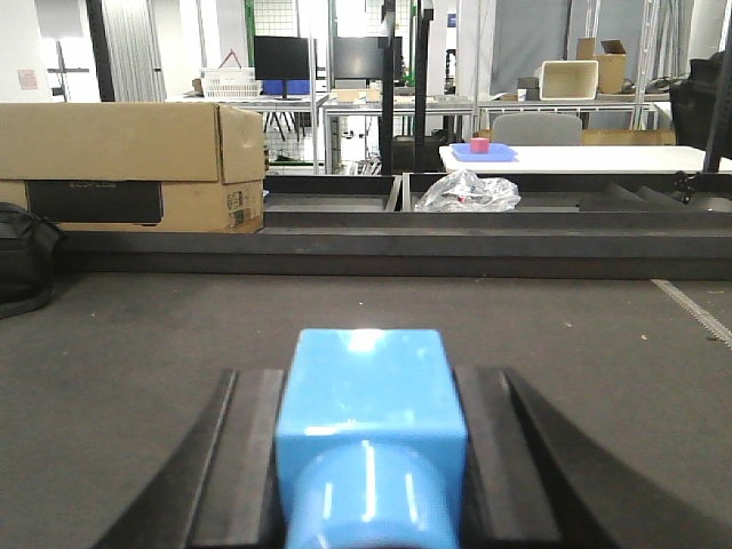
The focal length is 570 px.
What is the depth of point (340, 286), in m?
0.931
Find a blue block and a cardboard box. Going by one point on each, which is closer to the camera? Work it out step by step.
Blue block: at (372, 434), depth ~ 8.4 cm
Cardboard box: at (103, 166), depth ~ 95.8 cm
Depths: 8.4 < 95.8
Closer to the camera: blue block
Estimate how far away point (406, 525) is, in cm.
7.3
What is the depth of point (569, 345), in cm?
74.1
